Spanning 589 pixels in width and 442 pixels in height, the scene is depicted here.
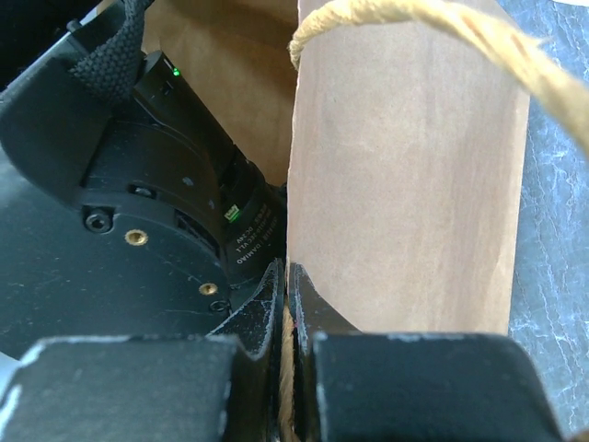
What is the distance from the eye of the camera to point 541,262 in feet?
1.25

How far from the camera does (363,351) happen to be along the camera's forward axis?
0.109 feet

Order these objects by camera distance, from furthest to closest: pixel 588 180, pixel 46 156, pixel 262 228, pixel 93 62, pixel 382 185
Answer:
pixel 588 180, pixel 382 185, pixel 262 228, pixel 93 62, pixel 46 156

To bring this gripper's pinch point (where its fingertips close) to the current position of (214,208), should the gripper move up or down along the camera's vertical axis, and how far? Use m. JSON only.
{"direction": "up", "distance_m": 0.024}

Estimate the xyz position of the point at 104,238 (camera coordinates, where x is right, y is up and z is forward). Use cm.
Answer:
(-3.7, -0.3, 7.0)

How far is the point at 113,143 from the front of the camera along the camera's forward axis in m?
0.09

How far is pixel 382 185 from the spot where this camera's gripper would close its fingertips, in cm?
8.2

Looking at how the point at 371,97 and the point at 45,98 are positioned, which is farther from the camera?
the point at 371,97

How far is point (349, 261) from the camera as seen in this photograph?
0.616 feet

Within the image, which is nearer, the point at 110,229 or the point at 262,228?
the point at 110,229

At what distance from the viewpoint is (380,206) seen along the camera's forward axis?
19.9cm

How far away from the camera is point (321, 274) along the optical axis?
177mm

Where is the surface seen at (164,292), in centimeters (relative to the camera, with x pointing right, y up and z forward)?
(-2.9, -1.6, 8.1)

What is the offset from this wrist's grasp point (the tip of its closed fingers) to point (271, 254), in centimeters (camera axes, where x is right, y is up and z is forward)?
(-0.9, 0.4, 3.4)

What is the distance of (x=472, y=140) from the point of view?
24.7 cm

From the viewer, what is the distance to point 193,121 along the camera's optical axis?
0.458ft

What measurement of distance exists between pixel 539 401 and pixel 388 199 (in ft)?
0.58

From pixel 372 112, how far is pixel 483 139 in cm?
11.3

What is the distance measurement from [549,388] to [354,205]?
36.4 centimetres

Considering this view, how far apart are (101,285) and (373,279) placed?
15.2 centimetres

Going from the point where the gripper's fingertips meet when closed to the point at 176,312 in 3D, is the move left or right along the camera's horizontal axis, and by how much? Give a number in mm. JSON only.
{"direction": "left", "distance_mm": 26}

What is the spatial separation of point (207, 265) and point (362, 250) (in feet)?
0.41

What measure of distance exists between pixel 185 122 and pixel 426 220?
0.16 meters

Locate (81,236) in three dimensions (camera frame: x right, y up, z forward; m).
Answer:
(-0.040, -0.003, 0.068)

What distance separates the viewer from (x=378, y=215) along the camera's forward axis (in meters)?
0.20

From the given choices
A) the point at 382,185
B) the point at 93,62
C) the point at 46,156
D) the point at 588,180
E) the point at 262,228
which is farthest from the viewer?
the point at 588,180

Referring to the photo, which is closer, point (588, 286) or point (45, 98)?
point (45, 98)
